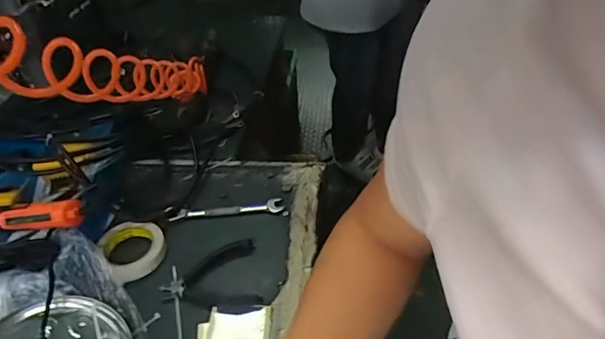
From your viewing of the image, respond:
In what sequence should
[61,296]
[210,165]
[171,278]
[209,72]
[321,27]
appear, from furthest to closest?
[321,27], [209,72], [210,165], [171,278], [61,296]

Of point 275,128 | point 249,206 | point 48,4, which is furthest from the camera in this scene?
point 275,128

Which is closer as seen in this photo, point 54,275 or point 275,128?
point 54,275

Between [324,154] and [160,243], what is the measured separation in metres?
1.385

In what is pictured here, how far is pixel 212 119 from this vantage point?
1056 mm

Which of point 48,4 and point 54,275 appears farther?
point 48,4

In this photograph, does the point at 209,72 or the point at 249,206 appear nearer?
the point at 249,206

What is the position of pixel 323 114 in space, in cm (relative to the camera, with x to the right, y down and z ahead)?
(10.9, -28.9, 247.5)

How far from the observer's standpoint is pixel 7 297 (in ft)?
2.100

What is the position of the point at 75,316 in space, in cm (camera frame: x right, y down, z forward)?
(-31.8, 20.7, 66.1)

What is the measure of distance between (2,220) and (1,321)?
152mm

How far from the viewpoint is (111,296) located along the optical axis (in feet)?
2.244

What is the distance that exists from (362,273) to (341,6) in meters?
1.249

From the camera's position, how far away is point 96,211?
0.803 metres

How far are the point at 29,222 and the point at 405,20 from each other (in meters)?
1.339

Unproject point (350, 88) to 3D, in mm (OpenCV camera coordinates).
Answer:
(171, -287, 1680)

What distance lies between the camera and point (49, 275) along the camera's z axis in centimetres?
65.0

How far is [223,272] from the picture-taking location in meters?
0.727

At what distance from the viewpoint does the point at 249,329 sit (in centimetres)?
66.2

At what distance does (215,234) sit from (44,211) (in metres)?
0.257

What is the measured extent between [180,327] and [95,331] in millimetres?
113

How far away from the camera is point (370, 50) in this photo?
1617mm

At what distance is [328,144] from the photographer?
2162 mm
